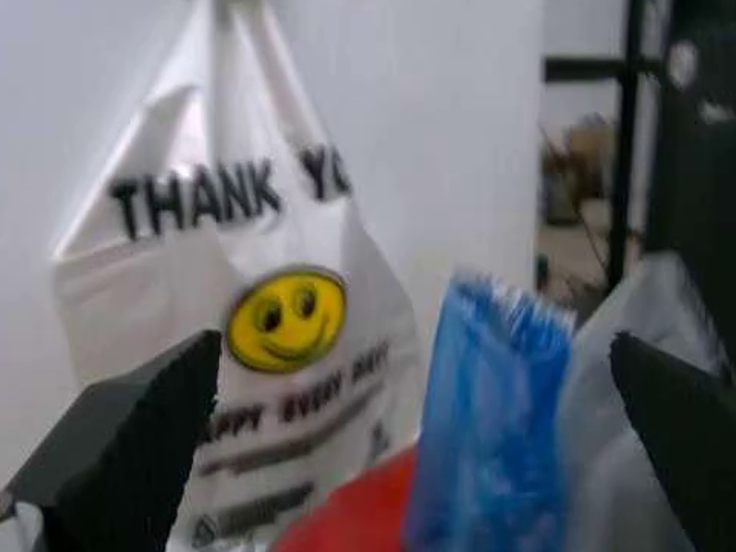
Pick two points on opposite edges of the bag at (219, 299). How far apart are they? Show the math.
Actual size: about 26.8 cm
Opposite edges: (67, 339), (382, 257)
Size in the image = sqrt((382 - 67)^2 + (339 - 257)^2) = 325 px
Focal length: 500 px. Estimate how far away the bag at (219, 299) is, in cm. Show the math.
Distance = focal length * actual size / size in the image = 500 * 26.8 / 325 = 41.2 cm
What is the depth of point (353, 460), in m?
0.49
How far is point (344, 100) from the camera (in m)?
0.49
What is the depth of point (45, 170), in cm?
32.9
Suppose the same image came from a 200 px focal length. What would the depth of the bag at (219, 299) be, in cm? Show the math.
Distance = focal length * actual size / size in the image = 200 * 26.8 / 325 = 16.5 cm
